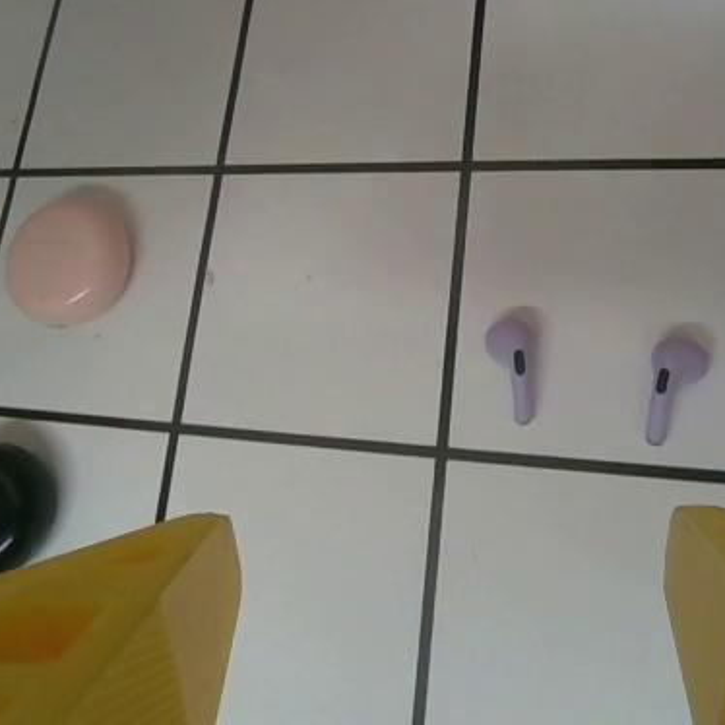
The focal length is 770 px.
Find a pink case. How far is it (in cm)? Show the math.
Location: (68, 258)
Opposite edges: (6, 256), (134, 256)
Size in pixels = 134 - 6 = 128 px
True size ~ 4.9 cm
Distance from the camera = focal length * true size / size in pixels = 770 * 4.9 / 128 = 29.5 cm
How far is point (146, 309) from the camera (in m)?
0.293
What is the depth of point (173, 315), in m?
0.289
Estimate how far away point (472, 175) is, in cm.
27.3
